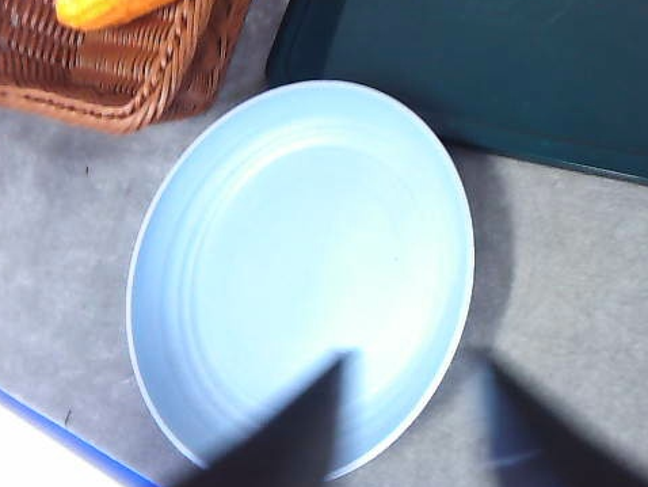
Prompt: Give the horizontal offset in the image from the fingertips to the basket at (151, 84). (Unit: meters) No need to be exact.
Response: 0.13 meters to the left

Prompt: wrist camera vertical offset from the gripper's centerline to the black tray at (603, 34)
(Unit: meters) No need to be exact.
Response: 0.05 meters up

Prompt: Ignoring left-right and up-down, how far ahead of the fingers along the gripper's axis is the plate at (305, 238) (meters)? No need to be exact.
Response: approx. 0.20 meters

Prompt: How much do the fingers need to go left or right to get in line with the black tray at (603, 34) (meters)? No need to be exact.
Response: 0.09 meters to the right

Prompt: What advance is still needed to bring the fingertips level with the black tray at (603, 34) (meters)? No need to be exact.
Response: approx. 0.19 meters

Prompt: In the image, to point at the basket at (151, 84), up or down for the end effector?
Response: up

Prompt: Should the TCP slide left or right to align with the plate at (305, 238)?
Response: left

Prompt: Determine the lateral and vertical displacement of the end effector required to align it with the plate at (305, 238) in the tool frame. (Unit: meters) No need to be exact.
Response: 0.06 meters to the left, 0.05 meters down

